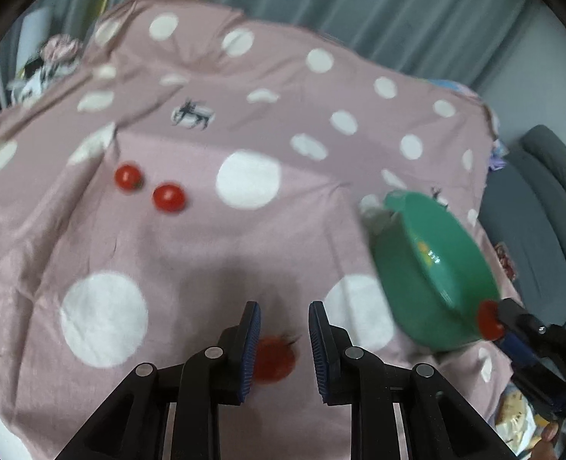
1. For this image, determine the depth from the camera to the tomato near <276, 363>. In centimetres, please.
13.1 centimetres.
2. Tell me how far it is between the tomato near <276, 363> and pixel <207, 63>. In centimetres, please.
My estimate is 57.0 centimetres.
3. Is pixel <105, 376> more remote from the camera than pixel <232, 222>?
no
